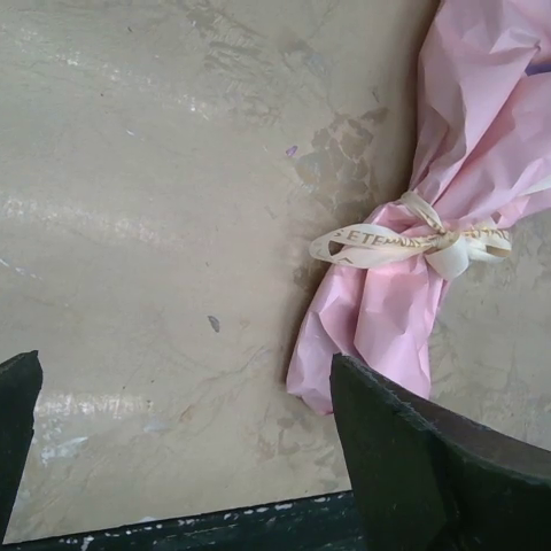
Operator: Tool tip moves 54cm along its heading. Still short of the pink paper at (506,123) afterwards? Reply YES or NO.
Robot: NO.
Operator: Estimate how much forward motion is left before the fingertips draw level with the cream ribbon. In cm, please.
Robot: 17.7cm.
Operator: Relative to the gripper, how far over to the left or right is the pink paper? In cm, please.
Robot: 22.9cm to the right.
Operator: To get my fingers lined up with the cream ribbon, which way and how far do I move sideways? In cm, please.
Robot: 13.0cm to the right.
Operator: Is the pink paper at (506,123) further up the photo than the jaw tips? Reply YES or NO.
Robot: YES.
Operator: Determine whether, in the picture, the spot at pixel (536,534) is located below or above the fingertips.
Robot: Below.
